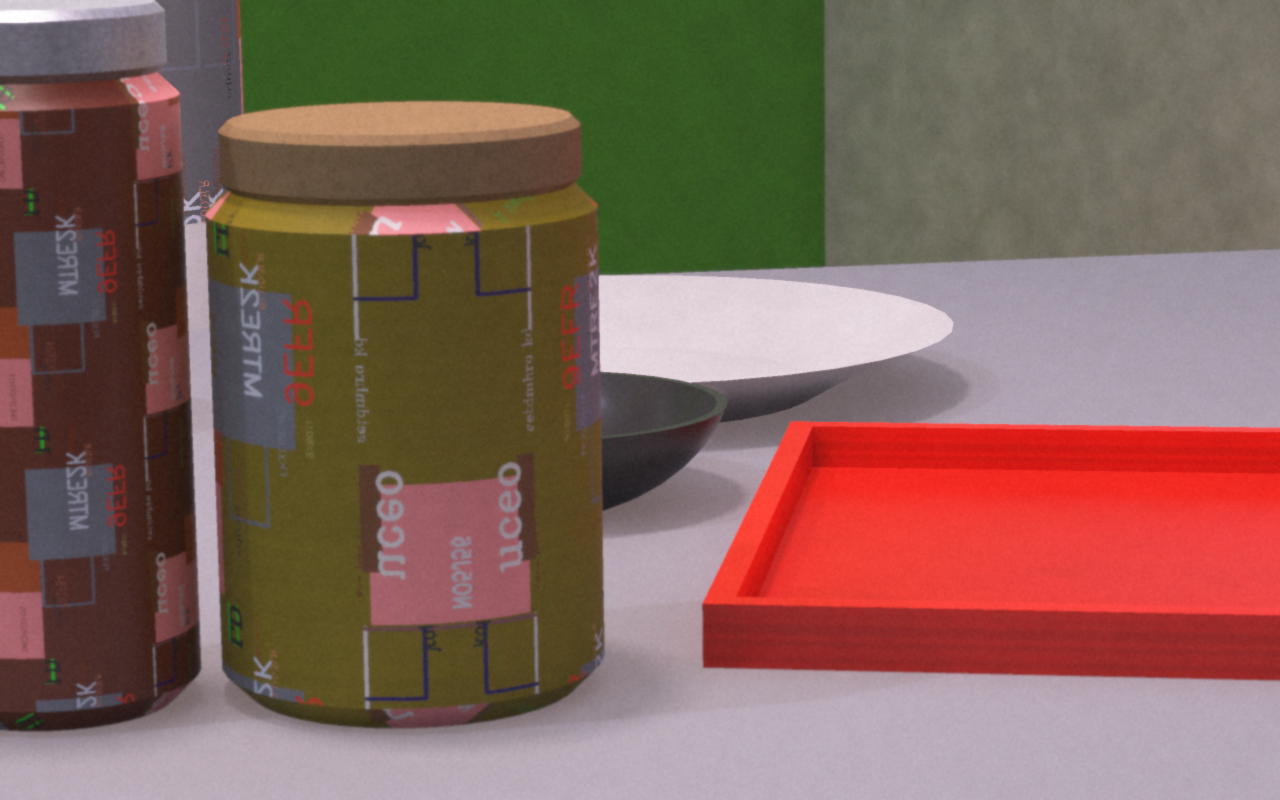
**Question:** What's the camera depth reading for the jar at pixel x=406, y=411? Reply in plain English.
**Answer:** The distance between the lens and the jar at pixel x=406, y=411 is 69.6 centimetres.

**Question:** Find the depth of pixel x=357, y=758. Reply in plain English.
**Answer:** The depth of pixel x=357, y=758 is 69.3 centimetres.

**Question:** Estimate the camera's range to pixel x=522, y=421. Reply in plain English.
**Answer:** Pixel x=522, y=421 appears at a camera distance of 70.6 centimetres.

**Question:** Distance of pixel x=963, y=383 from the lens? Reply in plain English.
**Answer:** The camera is separated from pixel x=963, y=383 by 111.7 centimetres.

